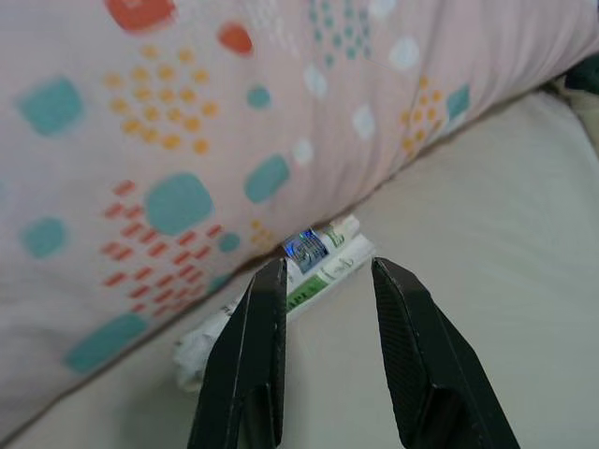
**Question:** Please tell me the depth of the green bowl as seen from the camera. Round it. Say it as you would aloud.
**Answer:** not in frame

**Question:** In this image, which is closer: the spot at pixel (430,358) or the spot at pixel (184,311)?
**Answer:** the spot at pixel (430,358)

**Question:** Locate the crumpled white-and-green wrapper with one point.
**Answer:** (316,283)

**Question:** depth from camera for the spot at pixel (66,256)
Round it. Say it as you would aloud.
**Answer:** sixteen centimetres

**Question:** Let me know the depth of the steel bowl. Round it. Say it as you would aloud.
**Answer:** can't see any steel bowl

